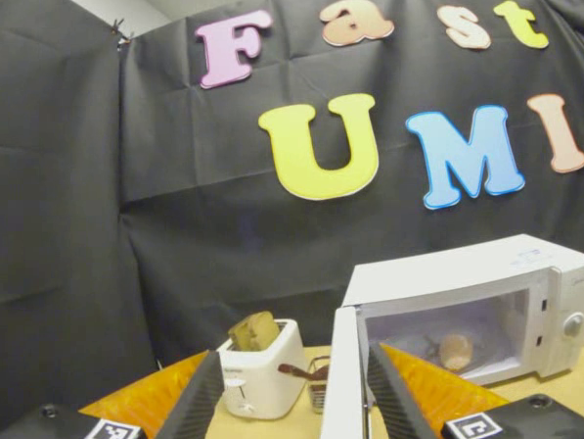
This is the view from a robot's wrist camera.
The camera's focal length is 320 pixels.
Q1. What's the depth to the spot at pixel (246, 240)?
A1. 0.876 m

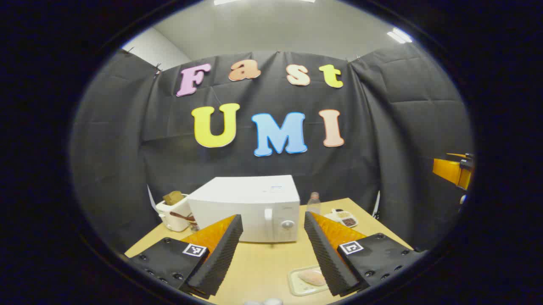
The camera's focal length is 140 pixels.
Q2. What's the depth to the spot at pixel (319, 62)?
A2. 0.978 m

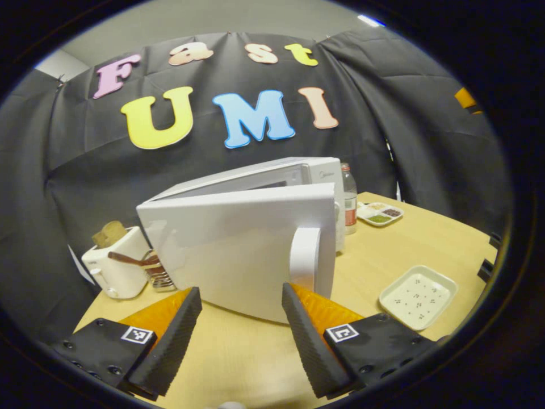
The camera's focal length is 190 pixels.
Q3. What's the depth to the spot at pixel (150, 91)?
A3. 0.581 m

